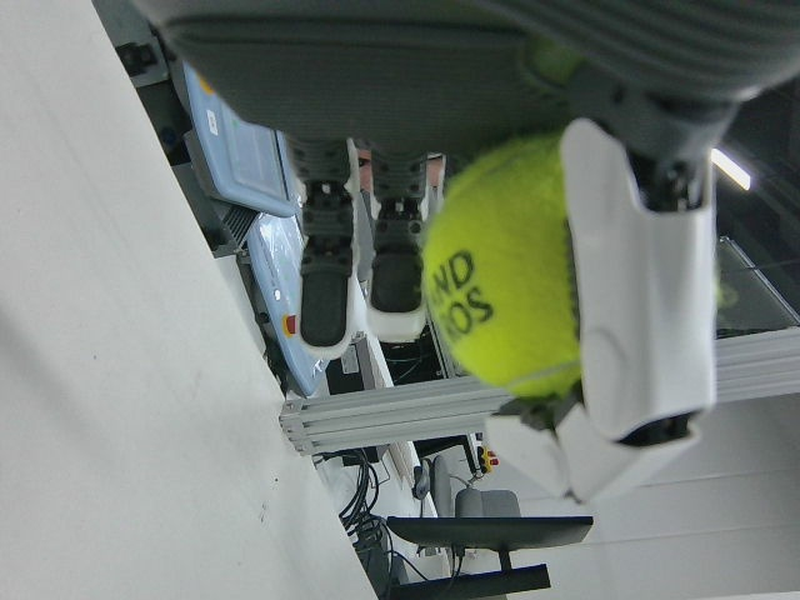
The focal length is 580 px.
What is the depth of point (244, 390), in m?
0.56
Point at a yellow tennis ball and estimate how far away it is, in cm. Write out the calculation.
Position in the image: (498, 284)
Endpoints: (487, 154), (508, 389)
Apparent size = sqrt((508 - 487)^2 + (389 - 154)^2) = 236 px
Physical size: about 4.3 cm
Distance from the camera = focal length * physical size / apparent size = 580 * 4.3 / 236 = 10.6 cm
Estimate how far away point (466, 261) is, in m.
0.10
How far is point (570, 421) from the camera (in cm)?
9.2
